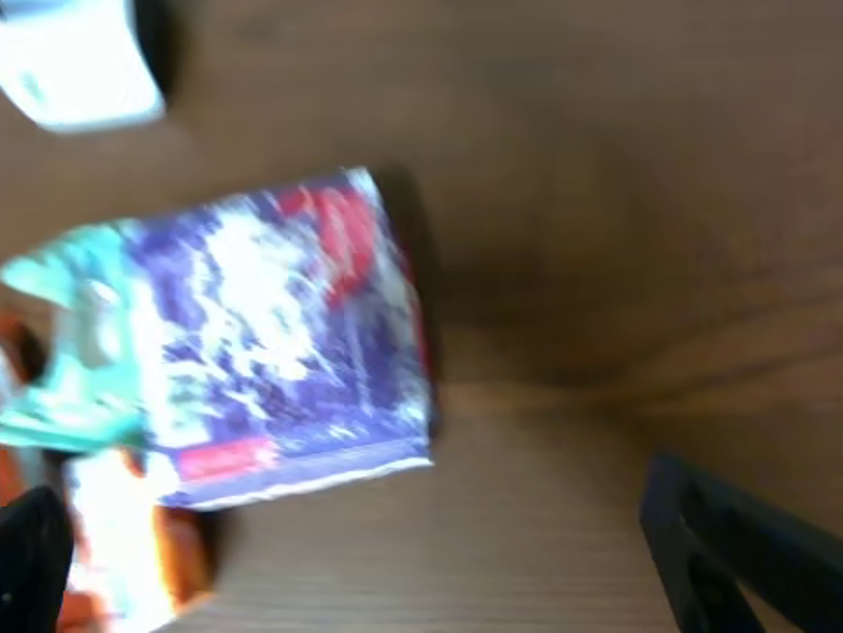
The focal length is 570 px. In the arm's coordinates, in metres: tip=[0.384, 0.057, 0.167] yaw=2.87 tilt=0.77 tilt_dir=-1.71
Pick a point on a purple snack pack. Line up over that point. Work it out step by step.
Purple snack pack: pixel (287, 394)
Where the gripper would land: (392, 517)
Gap right in the picture ≈ -0.036 m
Gap up in the picture ≈ 0.045 m
Picture right, in the arm's axes = (cos(yaw), sin(yaw)) = (cos(2.87), sin(2.87)) = (-0.963, 0.268)
Picture up, in the arm's axes = (-sin(yaw), cos(yaw)) = (-0.268, -0.963)
Move = gap right × picture right + gap up × picture up = -0.036 × (-0.963, 0.268) + 0.045 × (-0.268, -0.963) = (0.023, -0.053) m
New position = tip + move = (0.384, 0.057) + (0.023, -0.053) = (0.407, 0.004) m
Distance to move = √(0.023² + (-0.053)²) = 0.058 m
Lined up before moving (within 0.02 m)? 0.058 ≥ 0.02, so no
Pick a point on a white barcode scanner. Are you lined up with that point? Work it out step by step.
White barcode scanner: pixel (57, 50)
Where the gripper would land: (392, 517)
Gap right in the picture ≈ -0.165 m
Gap up in the picture ≈ 0.229 m
Picture right, in the arm's axes = (cos(yaw), sin(yaw)) = (cos(2.87), sin(2.87)) = (-0.963, 0.268)
Picture up, in the arm's axes = (-sin(yaw), cos(yaw)) = (-0.268, -0.963)
Move = gap right × picture right + gap up × picture up = -0.165 × (-0.963, 0.268) + 0.229 × (-0.268, -0.963) = (0.098, -0.265) m
New position = tip + move = (0.384, 0.057) + (0.098, -0.265) = (0.482, -0.208) m
Distance to move = √(0.098² + (-0.265)²) = 0.283 m
Lined up (within 0.02 m)? 0.283 ≥ 0.02, so no
